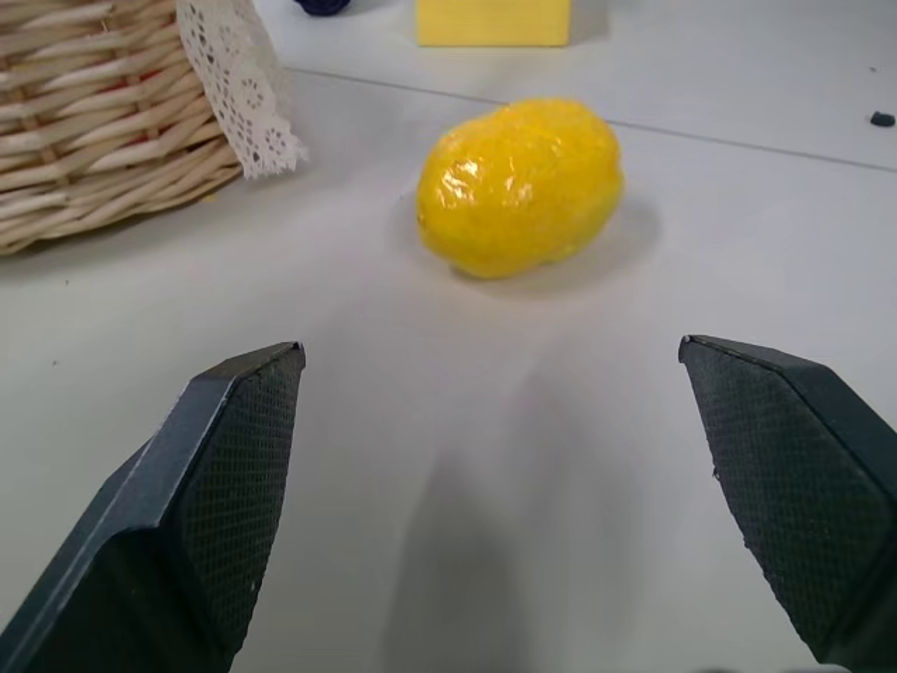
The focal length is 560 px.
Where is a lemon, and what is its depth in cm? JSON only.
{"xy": [522, 182], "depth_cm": 16.4}
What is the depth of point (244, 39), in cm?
21.2
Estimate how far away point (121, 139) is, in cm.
19.4
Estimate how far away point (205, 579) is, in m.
0.062
